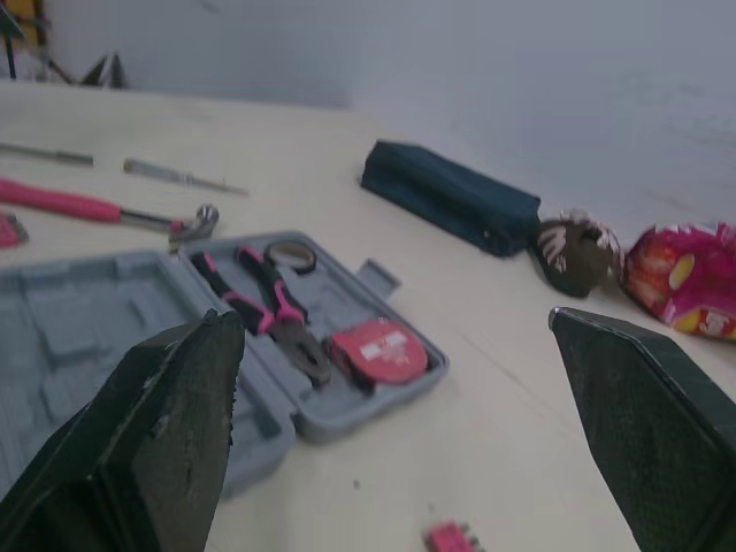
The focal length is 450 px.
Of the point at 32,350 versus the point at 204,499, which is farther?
the point at 32,350

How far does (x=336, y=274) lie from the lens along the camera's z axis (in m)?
0.380

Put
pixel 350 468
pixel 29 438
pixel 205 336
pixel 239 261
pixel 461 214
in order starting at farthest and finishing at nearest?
pixel 461 214 → pixel 239 261 → pixel 350 468 → pixel 29 438 → pixel 205 336

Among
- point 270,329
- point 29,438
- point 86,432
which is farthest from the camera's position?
point 270,329

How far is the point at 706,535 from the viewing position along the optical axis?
0.191 ft

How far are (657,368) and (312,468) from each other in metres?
0.202

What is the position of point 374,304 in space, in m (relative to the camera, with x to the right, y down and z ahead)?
(0.007, 0.021, 0.352)

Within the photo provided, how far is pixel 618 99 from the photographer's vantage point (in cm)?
61.6

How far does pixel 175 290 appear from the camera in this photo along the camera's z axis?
31.2 centimetres

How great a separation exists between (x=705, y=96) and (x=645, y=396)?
2.160 ft

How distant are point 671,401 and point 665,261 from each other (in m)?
0.497

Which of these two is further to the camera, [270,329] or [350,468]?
[270,329]

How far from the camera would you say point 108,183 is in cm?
43.7

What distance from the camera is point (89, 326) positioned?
0.848 ft

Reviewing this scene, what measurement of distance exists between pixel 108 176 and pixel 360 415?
1.198 feet

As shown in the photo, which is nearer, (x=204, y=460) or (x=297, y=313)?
(x=204, y=460)

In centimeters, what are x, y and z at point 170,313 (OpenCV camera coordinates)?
(-12.7, 2.4, 29.2)

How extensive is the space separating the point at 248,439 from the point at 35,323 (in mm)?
146

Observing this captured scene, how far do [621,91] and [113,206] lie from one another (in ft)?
2.112

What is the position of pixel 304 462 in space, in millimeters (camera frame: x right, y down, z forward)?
(-32, 98, 236)

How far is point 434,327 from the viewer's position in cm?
37.5

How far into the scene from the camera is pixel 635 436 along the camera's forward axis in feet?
0.233

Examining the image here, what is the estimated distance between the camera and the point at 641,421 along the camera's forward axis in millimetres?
70
